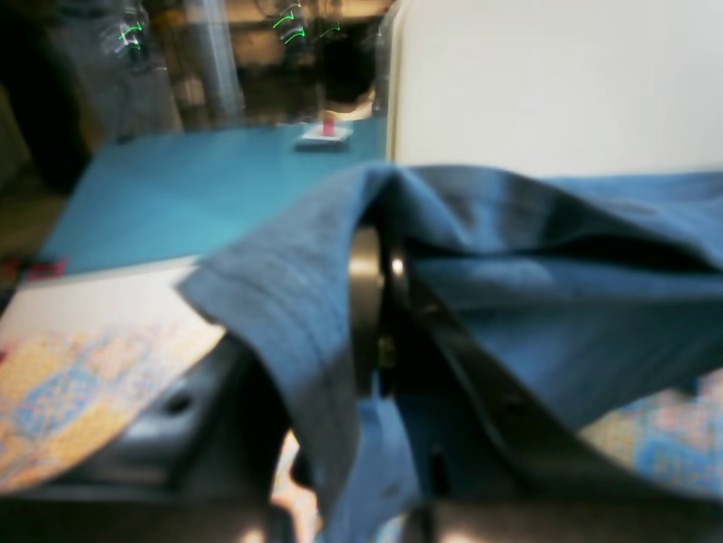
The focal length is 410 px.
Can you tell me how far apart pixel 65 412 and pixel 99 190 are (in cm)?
70.6

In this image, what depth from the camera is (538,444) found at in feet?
0.187

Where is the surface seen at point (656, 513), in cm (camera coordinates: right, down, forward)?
(2.9, 2.4, 4.0)

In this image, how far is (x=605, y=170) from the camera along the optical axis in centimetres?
62.7

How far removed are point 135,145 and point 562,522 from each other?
1.489 m

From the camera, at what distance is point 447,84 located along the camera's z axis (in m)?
0.513

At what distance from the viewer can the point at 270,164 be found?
43.26 inches

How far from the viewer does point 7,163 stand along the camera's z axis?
2074mm

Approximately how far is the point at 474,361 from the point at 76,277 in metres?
0.917

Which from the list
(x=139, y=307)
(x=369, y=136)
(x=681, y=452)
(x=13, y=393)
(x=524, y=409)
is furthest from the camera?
(x=369, y=136)

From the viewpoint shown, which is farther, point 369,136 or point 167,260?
point 369,136

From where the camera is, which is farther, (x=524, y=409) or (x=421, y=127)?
(x=421, y=127)

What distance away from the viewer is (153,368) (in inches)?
23.69

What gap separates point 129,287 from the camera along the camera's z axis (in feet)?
2.452

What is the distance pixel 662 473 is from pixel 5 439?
0.820 meters

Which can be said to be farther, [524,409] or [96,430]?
[96,430]

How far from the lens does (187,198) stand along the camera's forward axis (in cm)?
99.1

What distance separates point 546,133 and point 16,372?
86.1 cm

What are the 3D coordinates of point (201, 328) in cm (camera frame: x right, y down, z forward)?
(-25.9, 9.2, 65.8)

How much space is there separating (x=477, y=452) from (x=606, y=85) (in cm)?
64.0

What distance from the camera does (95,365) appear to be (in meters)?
0.614

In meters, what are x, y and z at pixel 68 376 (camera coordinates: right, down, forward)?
(-0.437, 0.157, 0.600)

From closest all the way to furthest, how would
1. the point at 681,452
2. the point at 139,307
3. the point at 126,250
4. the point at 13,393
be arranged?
1. the point at 681,452
2. the point at 13,393
3. the point at 139,307
4. the point at 126,250
